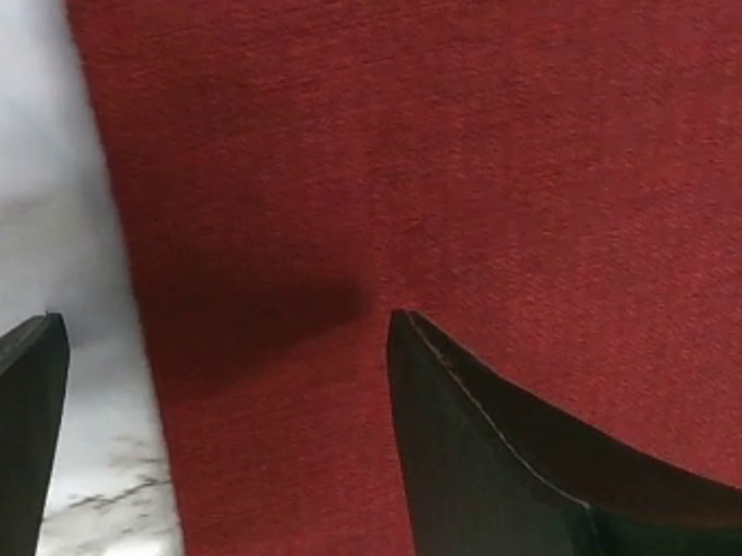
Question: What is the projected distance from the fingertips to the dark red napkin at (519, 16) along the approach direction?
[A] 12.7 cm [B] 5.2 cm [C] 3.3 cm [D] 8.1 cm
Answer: C

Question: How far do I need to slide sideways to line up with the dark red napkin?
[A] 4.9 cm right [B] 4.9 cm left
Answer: A

